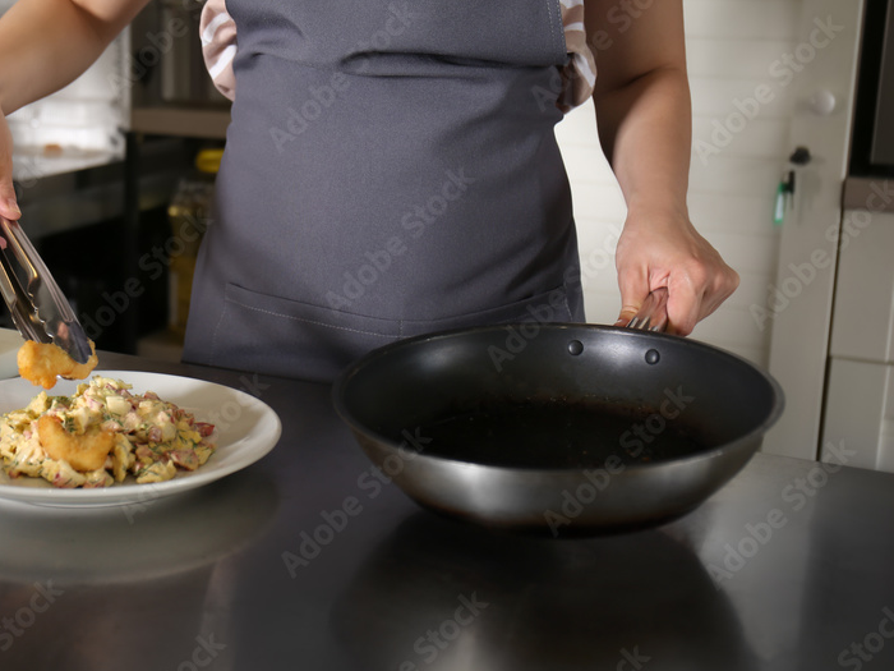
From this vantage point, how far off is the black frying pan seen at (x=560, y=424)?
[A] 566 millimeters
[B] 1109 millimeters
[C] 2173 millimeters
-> [B] 1109 millimeters
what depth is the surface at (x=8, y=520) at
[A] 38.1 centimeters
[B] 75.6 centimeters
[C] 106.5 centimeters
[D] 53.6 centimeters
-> [C] 106.5 centimeters
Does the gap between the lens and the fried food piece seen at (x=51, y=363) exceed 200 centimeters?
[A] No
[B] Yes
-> [A] No
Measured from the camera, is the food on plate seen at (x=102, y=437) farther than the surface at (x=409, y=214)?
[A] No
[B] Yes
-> [A] No
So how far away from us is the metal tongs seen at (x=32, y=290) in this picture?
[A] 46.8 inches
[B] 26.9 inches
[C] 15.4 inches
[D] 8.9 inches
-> [A] 46.8 inches
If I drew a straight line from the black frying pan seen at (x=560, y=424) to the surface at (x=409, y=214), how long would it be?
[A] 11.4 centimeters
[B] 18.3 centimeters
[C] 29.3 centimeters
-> [C] 29.3 centimeters
